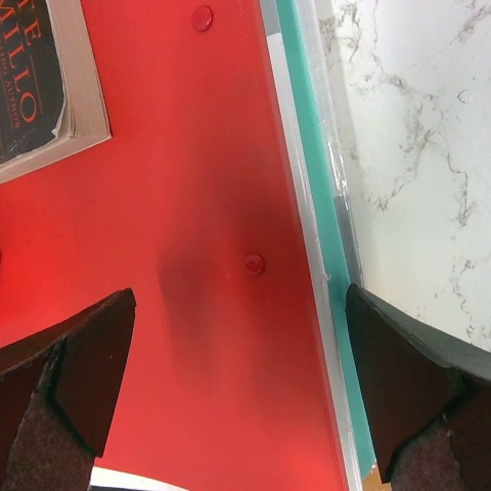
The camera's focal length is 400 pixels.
I want a half-size crop that excludes the book. Which half do I discard, left or right?
Answer:
left
If the gripper must move away from the book, should it shift left or right in this view?
Answer:
right
